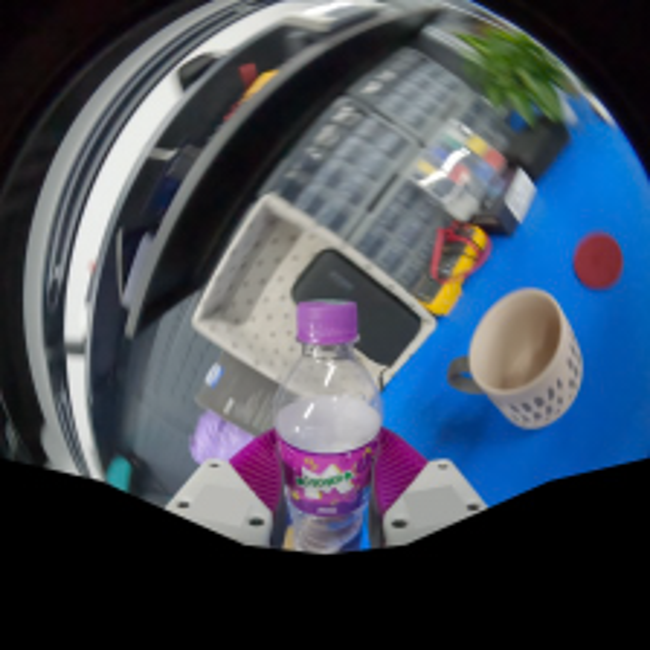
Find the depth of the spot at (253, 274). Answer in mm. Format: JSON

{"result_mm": 441}

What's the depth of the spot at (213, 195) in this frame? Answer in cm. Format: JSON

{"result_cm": 36.8}

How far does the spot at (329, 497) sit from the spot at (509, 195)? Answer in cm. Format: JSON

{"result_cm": 46.3}

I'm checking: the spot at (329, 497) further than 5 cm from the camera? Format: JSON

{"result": true}

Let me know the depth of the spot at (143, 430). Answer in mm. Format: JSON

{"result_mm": 834}

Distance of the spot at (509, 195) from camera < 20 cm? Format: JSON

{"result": false}

